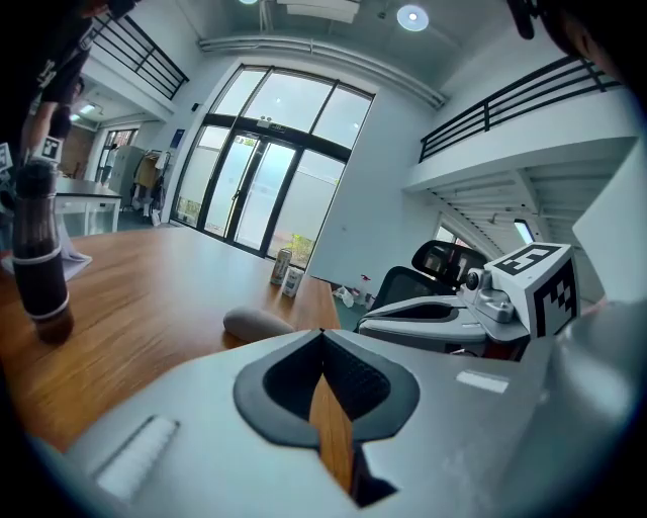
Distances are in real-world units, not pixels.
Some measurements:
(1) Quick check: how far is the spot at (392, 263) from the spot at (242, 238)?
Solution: About 10.7 ft, straight-line.
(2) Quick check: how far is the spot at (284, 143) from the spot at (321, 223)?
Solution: About 6.3 ft, straight-line.
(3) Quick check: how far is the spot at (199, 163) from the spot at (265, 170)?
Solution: About 5.7 ft, straight-line.
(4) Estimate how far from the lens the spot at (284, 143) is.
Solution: It's about 9.0 ft away.
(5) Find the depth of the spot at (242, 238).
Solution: Close to 10.1 ft.
